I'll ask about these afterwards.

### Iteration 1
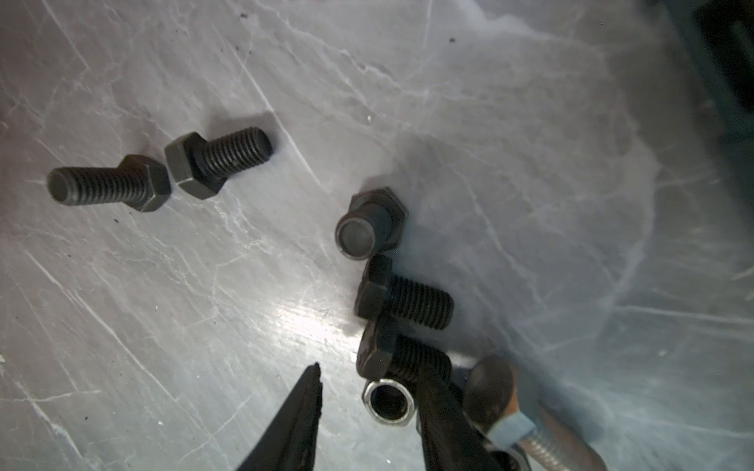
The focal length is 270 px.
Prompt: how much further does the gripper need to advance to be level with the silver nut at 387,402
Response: Still 0.5 centimetres.


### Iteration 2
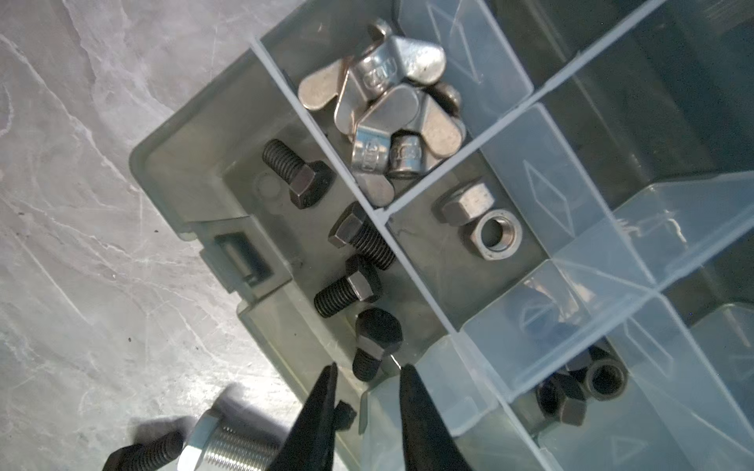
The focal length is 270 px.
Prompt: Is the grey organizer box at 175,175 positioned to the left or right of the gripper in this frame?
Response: Left, no doubt.

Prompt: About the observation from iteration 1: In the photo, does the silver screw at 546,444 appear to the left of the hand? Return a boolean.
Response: false


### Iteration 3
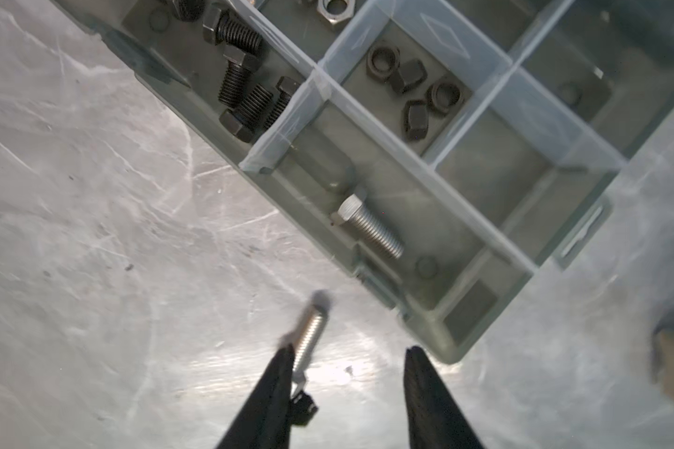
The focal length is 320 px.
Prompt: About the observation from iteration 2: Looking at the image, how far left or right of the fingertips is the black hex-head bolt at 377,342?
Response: That's 0.5 centimetres right.

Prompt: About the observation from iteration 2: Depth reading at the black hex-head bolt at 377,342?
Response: 12.3 centimetres from the camera.

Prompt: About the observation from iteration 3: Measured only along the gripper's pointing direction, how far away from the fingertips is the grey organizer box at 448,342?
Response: That'd be 5.9 centimetres.

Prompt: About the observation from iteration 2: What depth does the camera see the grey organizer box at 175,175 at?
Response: I'd estimate 11.4 centimetres.

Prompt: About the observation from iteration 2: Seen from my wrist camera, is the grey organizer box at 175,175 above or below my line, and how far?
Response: 5.6 centimetres up.

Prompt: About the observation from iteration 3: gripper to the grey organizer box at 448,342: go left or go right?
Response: Right, no doubt.

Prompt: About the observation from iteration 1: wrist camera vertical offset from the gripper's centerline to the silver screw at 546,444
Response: 0.9 centimetres down.

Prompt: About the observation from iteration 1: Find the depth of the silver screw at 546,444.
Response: About 8.5 centimetres.

